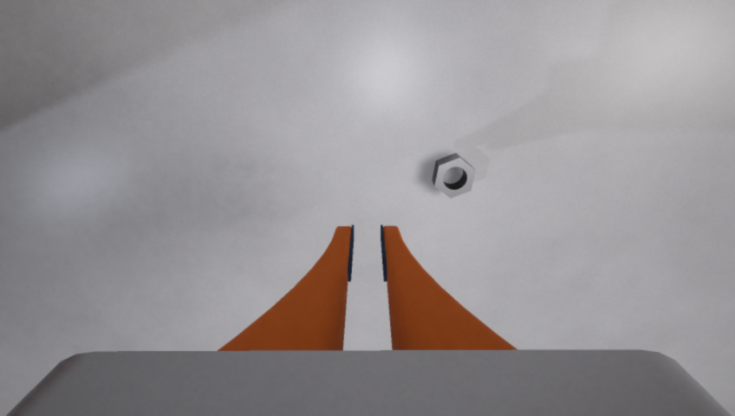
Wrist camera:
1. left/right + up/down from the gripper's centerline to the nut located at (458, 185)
right 1.6 inches / up 0.0 inches
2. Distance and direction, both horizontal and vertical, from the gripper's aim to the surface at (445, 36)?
right 1.2 inches / up 2.4 inches
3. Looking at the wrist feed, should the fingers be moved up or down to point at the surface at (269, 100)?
up
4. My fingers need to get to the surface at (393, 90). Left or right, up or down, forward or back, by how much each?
right 0.4 inches / up 1.6 inches / forward 2.0 inches
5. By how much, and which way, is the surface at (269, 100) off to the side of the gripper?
left 1.6 inches
